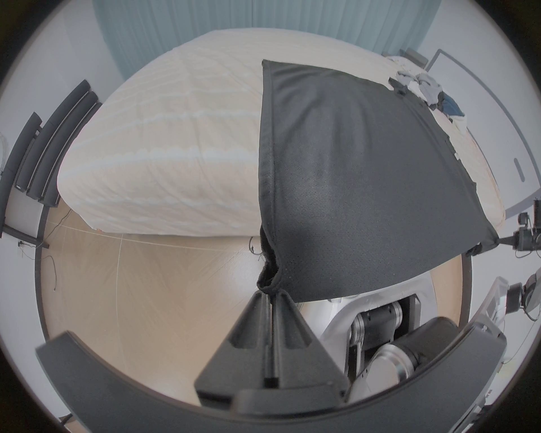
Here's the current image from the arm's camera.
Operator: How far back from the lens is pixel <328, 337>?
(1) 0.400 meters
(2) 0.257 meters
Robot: (2)
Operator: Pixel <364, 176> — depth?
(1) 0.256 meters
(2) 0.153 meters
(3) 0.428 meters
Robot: (2)
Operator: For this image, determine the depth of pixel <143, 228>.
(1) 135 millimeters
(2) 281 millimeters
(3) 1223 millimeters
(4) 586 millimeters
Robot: (2)
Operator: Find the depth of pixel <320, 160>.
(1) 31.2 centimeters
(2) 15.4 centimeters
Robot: (2)
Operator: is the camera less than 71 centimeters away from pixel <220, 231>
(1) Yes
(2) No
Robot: (1)
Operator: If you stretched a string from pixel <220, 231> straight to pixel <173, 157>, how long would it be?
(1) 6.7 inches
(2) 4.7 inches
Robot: (1)
